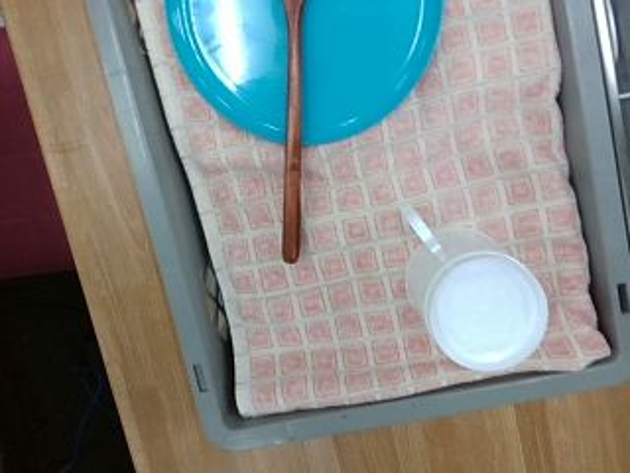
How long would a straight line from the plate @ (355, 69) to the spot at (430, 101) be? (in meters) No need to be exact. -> 0.05 meters
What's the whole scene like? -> A grey tray lined with a pink and cream checked cloth sits on a wood-grain surface. A shiny blue plate with a wooden utensil across it is at the top, and a translucent white cup rests at the lower right. A dark area and a patch of deep red can be seen off to the left.
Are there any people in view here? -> No, there are no people in view.
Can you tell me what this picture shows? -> It shows a blue plate, a wooden utensil and a whitish cup with a handle on a pink and cream cloth in a grey tray.
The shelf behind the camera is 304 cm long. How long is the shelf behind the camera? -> The shelf behind the camera is 304 cm long.
